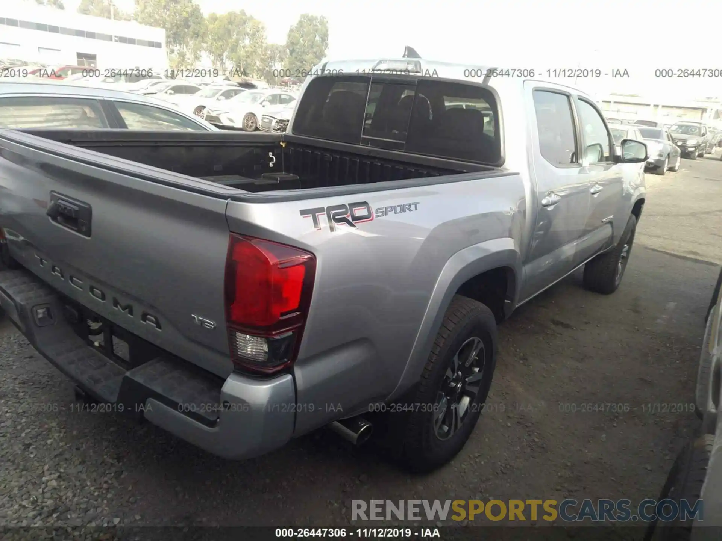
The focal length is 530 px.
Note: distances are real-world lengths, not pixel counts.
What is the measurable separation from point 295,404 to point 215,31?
87.9m

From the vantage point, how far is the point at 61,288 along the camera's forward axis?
7.79 ft

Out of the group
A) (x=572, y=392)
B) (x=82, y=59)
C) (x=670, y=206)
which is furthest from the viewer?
(x=82, y=59)

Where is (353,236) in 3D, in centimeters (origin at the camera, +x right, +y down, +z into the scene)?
(-3, -11, 179)

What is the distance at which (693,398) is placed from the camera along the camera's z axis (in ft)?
11.6

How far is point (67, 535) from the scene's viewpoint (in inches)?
82.4

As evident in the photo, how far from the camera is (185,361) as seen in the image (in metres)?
1.98

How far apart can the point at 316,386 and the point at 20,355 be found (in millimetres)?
2557

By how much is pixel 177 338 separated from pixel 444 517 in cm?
144

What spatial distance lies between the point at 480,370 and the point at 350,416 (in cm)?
98

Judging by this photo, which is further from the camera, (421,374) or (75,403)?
(75,403)

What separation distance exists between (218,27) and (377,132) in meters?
86.4

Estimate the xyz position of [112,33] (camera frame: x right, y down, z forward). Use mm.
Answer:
(-29300, -28014, 62062)

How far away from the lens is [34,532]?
6.88ft

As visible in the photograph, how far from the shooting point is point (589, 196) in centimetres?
389

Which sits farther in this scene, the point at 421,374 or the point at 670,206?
the point at 670,206

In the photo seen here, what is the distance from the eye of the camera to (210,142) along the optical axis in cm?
362

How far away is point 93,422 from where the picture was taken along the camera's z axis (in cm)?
277

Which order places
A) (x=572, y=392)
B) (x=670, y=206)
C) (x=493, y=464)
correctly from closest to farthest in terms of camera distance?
1. (x=493, y=464)
2. (x=572, y=392)
3. (x=670, y=206)

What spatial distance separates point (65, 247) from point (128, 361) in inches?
21.8

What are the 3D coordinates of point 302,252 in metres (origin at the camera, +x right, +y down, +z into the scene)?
(-0.18, -0.06, 1.64)

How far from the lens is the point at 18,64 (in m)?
29.8

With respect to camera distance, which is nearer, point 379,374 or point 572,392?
point 379,374
